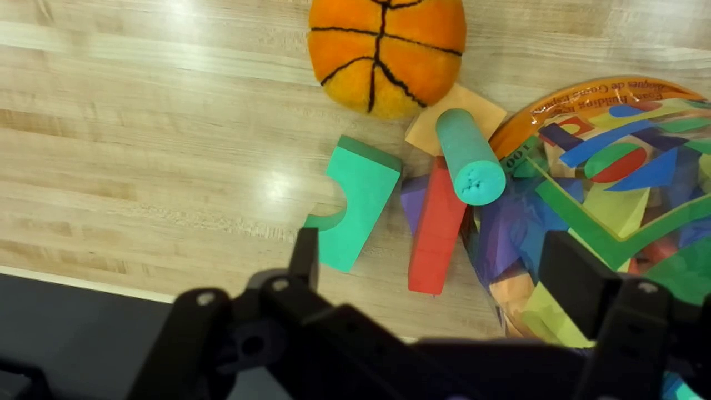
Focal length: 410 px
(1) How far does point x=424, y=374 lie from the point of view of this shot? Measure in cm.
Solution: 7 centimetres.
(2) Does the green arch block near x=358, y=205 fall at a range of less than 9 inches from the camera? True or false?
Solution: False.
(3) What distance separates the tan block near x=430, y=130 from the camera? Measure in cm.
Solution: 42 centimetres.
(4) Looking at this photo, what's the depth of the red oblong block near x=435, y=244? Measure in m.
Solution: 0.42 metres.
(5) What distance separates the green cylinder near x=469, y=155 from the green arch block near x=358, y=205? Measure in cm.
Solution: 17 centimetres.
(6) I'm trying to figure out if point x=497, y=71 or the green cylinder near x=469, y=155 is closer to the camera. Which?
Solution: The green cylinder near x=469, y=155.
